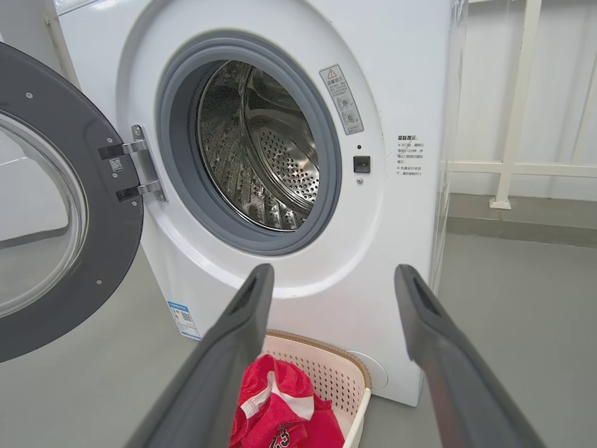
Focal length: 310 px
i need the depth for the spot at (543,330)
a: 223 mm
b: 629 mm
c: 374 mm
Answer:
b: 629 mm
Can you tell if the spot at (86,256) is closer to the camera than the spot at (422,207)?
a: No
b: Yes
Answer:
a: No
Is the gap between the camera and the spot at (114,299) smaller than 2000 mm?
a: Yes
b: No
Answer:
a: Yes
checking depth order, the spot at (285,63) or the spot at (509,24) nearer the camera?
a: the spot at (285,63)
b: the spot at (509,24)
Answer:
a: the spot at (285,63)
